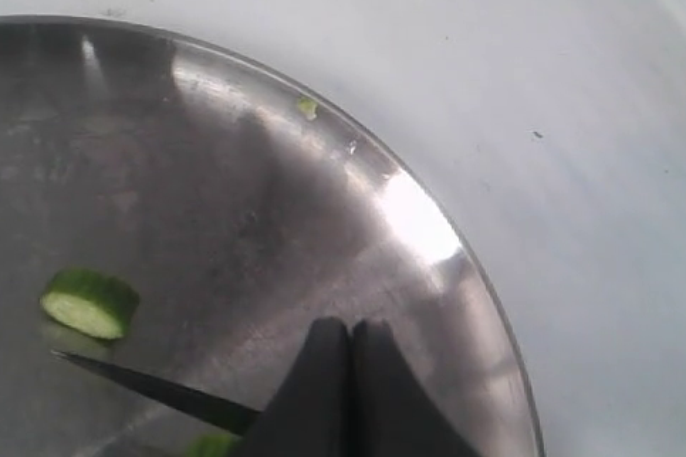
Query: Width of the cut slice please. A rough figure will do.
Result: 1 in
Query: Could you figure out which of the small green scrap and the blade is farther away?
Result: the small green scrap
Query: How much distance separates the camera from the cut slice? A rough figure will do.
Result: 8 in
